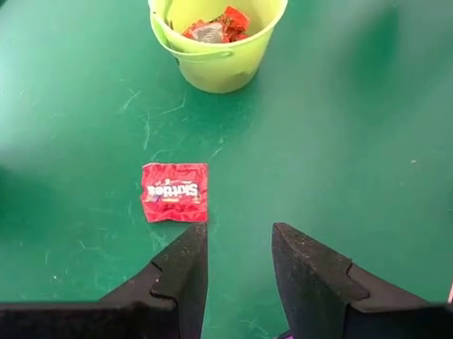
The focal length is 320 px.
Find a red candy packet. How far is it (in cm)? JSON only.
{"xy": [173, 181], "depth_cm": 38.4}
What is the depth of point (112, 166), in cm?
40.2
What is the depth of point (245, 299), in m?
0.354
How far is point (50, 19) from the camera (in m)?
0.467
